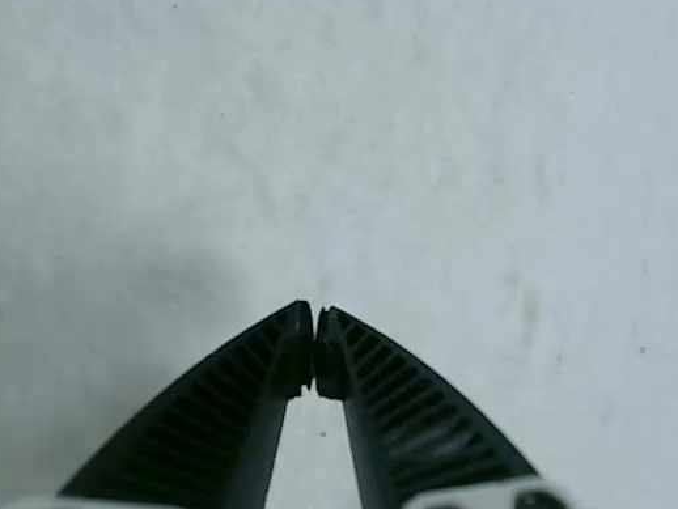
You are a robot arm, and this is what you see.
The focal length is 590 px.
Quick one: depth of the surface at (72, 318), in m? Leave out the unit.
0.142

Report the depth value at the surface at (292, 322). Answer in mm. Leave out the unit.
124

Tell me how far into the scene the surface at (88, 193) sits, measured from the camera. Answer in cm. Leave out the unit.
14.7

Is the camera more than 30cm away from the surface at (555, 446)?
No

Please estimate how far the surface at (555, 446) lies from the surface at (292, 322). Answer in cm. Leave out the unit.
11.6

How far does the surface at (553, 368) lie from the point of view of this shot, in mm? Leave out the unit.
197

